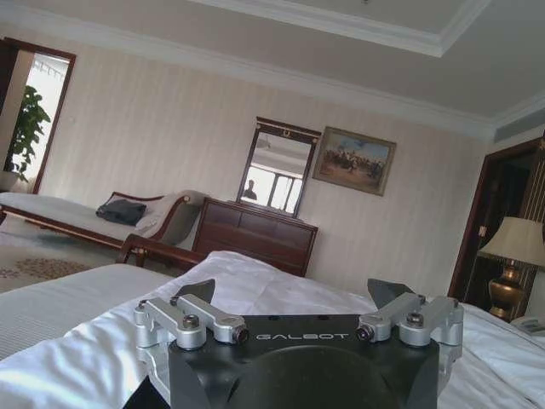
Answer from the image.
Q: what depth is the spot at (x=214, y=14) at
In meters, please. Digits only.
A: 3.01
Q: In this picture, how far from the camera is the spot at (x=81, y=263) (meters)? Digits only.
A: 3.00
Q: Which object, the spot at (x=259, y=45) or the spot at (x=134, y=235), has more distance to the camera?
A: spot at (x=259, y=45)
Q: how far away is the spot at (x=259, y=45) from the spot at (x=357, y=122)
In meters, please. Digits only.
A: 1.32
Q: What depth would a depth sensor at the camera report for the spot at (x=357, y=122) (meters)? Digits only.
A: 3.73
